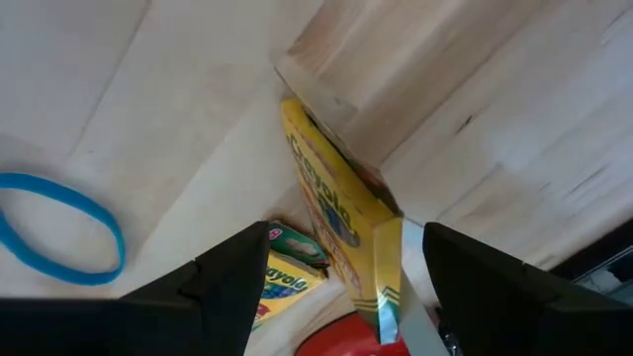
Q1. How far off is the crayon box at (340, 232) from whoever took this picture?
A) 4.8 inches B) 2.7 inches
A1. A

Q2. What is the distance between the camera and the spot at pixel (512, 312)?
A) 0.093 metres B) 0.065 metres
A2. B

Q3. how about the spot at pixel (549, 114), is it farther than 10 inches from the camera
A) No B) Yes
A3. A

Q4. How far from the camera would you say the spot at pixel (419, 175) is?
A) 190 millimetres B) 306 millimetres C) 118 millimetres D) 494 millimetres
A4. A

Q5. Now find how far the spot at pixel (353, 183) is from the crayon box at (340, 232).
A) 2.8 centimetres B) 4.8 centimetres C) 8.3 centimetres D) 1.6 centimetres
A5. A

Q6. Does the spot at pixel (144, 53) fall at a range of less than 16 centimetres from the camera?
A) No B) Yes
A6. B

